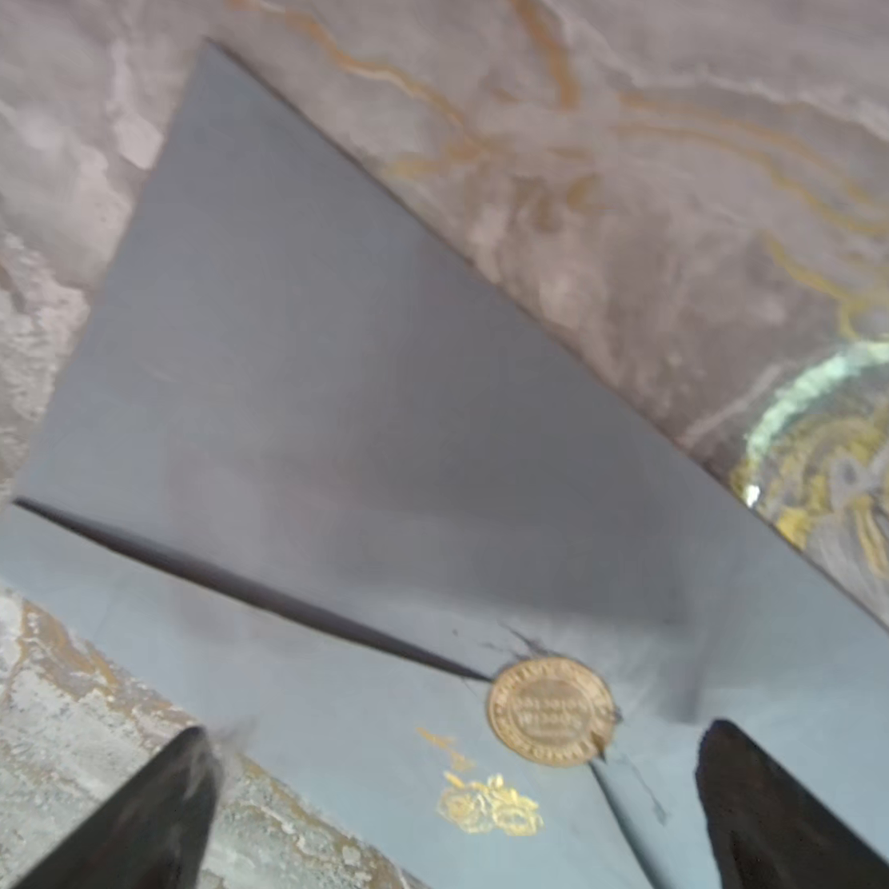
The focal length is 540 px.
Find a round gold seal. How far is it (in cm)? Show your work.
Pixel: (553, 713)
Edge pixels: (489, 689), (614, 731)
Size in the image = sqrt((614 - 489)^2 + (731 - 689)^2) = 132 px
True size: about 2.6 cm
Depth = focal length * true size / size in the image = 540 * 2.6 / 132 = 10.6 cm
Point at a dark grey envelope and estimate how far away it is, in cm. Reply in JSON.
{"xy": [361, 429], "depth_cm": 9.8}
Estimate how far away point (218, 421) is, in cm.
10.2
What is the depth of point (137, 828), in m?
0.073
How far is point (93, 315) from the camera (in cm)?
9.9
